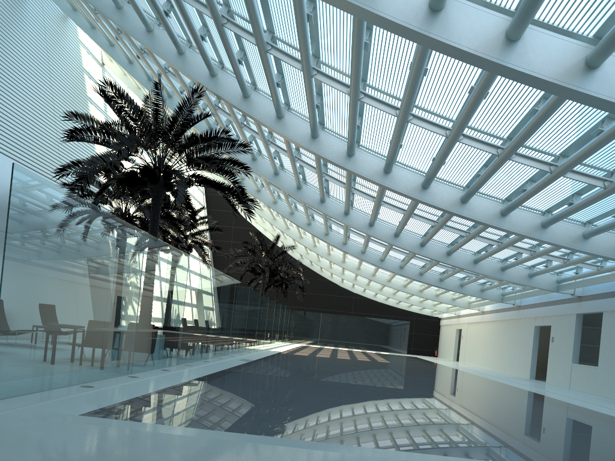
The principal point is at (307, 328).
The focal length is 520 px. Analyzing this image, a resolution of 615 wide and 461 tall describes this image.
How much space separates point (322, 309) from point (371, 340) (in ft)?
15.8

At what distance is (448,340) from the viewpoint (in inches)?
1533

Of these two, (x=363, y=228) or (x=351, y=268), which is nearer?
(x=363, y=228)

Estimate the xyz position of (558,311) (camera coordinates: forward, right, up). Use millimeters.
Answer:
(19651, 9410, 625)

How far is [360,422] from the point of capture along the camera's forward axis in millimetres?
7096

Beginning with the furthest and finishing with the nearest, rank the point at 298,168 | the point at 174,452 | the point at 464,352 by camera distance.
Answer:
1. the point at 464,352
2. the point at 298,168
3. the point at 174,452

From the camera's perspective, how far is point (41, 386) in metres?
6.73

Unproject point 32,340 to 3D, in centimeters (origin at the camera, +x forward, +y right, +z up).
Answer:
(644, -338, -16)

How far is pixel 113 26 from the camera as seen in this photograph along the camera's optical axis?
51.2ft

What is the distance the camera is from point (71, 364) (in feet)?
24.4

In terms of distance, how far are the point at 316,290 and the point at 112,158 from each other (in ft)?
104

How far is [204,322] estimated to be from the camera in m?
14.5

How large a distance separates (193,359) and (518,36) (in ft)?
34.0

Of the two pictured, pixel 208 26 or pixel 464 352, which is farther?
pixel 464 352

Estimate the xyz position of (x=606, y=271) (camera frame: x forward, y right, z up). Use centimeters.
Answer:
(1464, 837, 157)

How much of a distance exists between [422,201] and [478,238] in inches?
149

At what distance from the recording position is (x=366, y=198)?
15.4 m

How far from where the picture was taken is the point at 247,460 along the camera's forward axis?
4.36 meters

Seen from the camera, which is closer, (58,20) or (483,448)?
(483,448)

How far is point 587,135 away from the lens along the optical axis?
27.0 feet

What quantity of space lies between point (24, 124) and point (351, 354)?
20.3 meters

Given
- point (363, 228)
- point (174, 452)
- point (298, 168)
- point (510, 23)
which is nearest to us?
point (174, 452)

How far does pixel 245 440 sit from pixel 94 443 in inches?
56.1
